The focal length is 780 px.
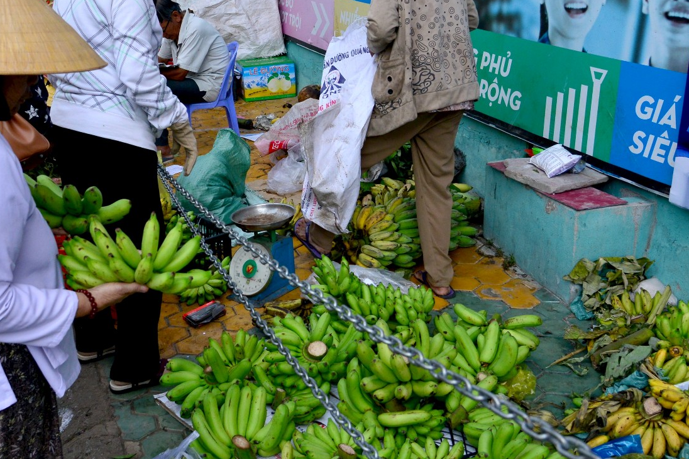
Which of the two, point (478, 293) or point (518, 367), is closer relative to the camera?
point (518, 367)

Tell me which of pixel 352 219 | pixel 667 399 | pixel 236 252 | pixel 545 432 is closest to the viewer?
pixel 545 432

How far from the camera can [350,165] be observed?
4.76 meters

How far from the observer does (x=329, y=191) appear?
15.9 feet

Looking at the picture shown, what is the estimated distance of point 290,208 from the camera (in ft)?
15.7

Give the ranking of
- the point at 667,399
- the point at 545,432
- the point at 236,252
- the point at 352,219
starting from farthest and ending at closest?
the point at 352,219, the point at 236,252, the point at 667,399, the point at 545,432

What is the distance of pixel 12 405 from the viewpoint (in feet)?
6.96

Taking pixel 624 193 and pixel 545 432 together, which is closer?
pixel 545 432

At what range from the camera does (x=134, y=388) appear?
3936mm

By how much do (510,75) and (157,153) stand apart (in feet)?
9.61

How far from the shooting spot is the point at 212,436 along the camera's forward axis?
10.5 ft

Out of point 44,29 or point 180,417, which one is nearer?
point 44,29

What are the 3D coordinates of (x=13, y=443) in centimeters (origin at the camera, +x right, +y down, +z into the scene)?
(-95, 62, 220)

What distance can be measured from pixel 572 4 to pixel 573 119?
73cm

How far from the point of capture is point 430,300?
4.05m

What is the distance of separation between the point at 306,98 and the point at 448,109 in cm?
386

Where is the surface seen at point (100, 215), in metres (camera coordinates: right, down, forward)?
(-1.02, -0.06, 3.16)

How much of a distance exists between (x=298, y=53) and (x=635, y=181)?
5928 mm

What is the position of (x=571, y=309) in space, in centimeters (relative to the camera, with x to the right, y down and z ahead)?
(133, 47, 472)

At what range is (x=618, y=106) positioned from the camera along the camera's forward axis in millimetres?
4665

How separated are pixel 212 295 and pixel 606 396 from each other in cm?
242

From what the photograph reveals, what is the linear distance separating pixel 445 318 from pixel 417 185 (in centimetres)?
127

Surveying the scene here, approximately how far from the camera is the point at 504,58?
568 centimetres
